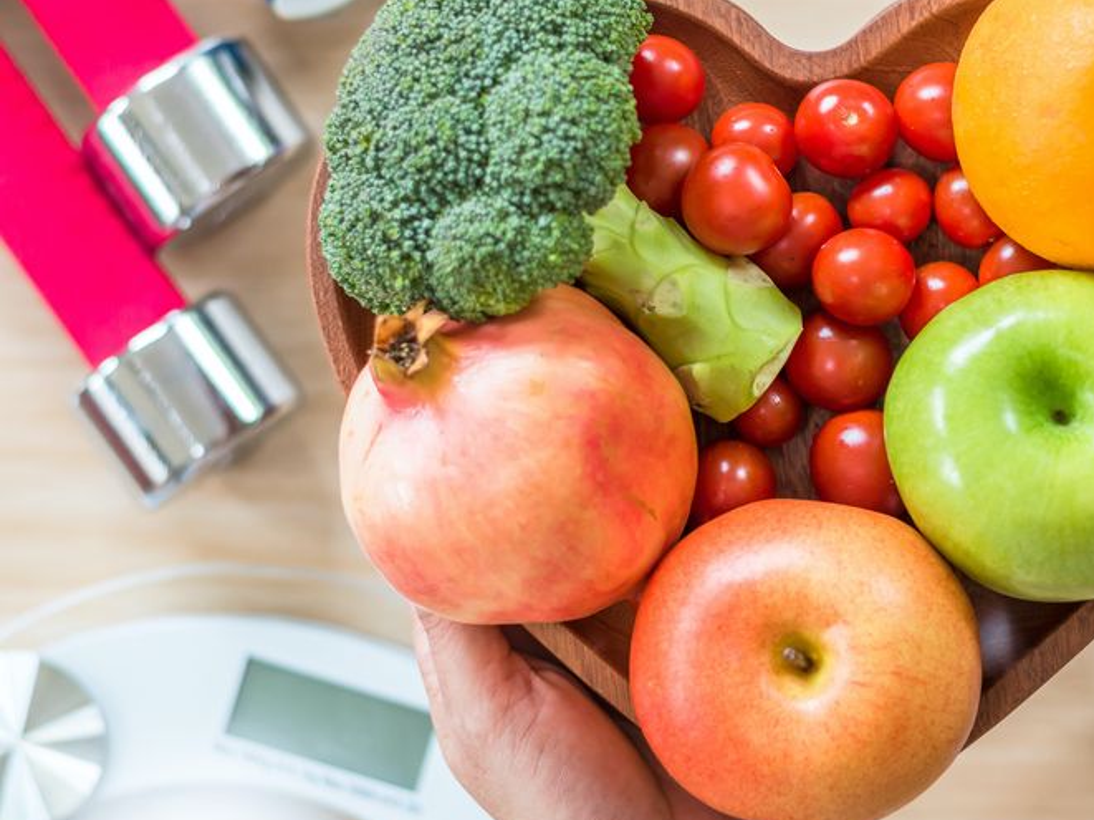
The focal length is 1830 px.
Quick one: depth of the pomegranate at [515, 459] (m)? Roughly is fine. About 0.39 meters
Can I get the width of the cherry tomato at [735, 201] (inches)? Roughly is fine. About 1 inch
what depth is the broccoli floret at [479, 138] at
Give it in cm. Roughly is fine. About 40 centimeters
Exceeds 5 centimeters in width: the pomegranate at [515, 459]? Yes
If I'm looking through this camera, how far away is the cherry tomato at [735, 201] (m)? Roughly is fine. About 0.42 meters
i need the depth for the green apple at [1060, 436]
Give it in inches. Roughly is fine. About 16 inches
